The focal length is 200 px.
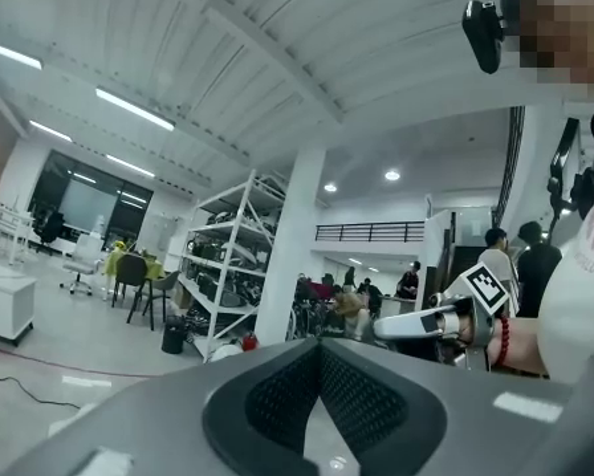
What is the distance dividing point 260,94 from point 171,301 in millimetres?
3429

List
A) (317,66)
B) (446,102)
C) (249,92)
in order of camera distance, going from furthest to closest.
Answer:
1. (249,92)
2. (317,66)
3. (446,102)

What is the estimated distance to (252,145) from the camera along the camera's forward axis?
10.212ft

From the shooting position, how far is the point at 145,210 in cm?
497.3

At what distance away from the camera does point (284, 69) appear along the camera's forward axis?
4.775 ft

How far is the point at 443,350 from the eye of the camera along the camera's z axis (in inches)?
7.65

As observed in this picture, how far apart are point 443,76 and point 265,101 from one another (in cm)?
190.5

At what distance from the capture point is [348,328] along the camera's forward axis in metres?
2.803

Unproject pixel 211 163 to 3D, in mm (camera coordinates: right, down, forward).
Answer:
(-1832, -1576, 4010)

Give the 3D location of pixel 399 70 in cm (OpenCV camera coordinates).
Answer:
(87.6, -151.6, 134.4)

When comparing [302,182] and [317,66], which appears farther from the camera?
[302,182]

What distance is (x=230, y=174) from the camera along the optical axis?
4308 millimetres

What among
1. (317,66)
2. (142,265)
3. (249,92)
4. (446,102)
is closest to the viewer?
(446,102)

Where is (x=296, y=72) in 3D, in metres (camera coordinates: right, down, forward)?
(-0.038, -1.508, 1.527)

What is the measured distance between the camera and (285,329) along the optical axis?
1920mm

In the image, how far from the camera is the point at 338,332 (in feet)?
9.171

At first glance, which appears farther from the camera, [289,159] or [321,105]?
[289,159]

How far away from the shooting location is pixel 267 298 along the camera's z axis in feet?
6.306

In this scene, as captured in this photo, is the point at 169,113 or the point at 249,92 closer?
the point at 249,92

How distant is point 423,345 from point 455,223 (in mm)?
7818

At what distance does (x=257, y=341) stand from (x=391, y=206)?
276.79 inches

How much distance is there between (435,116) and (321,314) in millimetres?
2753

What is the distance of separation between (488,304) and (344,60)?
2099 millimetres
